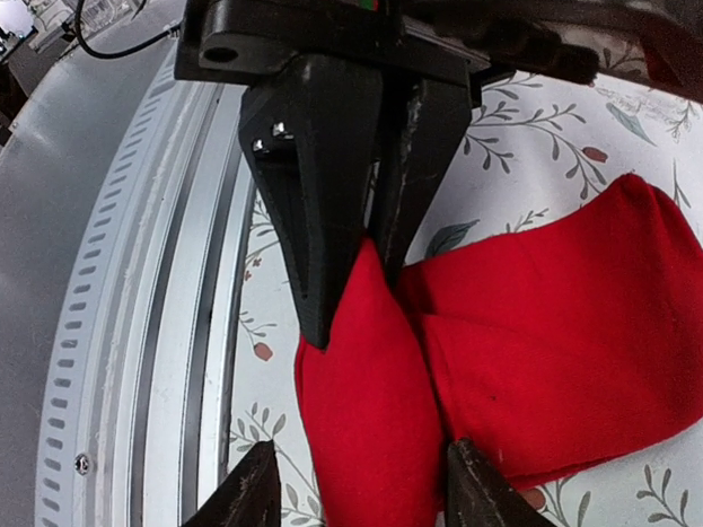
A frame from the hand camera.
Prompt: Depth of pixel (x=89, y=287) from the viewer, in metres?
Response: roughly 0.182 metres

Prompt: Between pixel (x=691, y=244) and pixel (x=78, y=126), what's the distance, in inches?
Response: roughly 17.7 inches

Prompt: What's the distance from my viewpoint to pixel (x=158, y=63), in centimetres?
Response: roughly 29.2 centimetres

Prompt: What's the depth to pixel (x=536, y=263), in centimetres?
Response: roughly 11.3 centimetres

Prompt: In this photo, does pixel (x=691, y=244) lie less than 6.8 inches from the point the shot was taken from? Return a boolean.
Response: true

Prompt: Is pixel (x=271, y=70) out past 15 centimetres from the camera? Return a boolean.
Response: false

